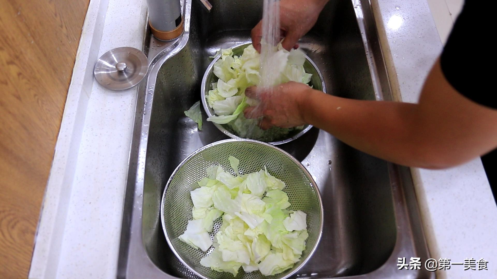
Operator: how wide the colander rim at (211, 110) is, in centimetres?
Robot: My estimate is 23.5 cm.
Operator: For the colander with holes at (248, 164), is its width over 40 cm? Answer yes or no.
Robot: No.
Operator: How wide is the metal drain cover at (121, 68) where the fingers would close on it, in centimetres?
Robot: 8.7 cm
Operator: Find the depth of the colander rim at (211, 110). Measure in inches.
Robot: Somewhere near 27.6 in.
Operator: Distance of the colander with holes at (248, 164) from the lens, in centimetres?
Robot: That's 66.7 cm.
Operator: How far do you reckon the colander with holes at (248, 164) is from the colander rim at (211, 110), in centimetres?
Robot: Somewhere around 12.6 cm.
